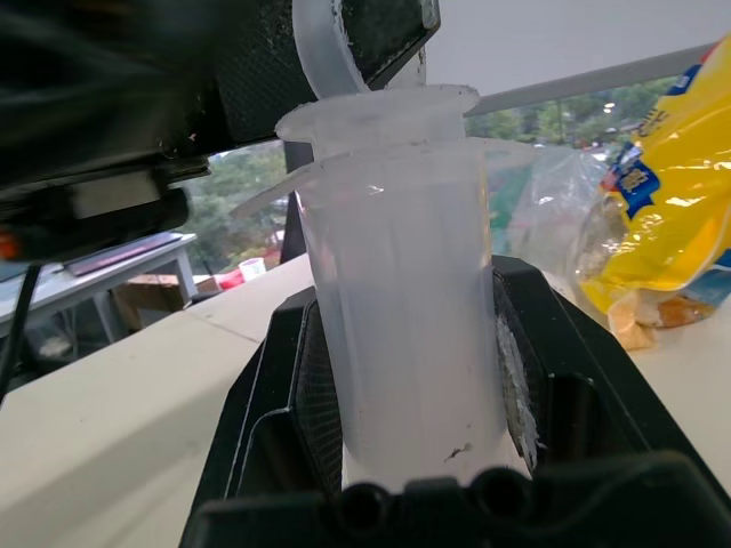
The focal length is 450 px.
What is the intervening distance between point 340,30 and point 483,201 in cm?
3.7

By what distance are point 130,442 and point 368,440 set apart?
0.310 metres

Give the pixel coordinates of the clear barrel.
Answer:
(400, 331)

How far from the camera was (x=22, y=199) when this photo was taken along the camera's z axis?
0.093 meters

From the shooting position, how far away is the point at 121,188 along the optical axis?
0.098 meters

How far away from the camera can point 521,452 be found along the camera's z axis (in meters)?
0.072

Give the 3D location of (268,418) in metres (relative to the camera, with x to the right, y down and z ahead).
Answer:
(-0.012, 0.020, 0.061)

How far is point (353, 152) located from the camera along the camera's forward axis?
7.1 centimetres

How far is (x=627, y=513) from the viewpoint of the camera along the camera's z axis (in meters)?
0.049

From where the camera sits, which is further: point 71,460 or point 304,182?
point 71,460

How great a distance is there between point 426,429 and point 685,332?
0.373 metres

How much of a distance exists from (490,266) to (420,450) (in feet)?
0.118

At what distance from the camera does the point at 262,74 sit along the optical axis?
0.280 ft

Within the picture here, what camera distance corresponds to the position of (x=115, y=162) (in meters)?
0.096

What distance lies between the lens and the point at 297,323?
0.257 feet

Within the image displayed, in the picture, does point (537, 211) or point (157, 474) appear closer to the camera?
point (157, 474)

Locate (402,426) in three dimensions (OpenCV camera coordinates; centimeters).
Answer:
(0.8, 2.7, 8.1)

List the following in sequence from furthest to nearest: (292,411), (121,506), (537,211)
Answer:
(537,211), (121,506), (292,411)
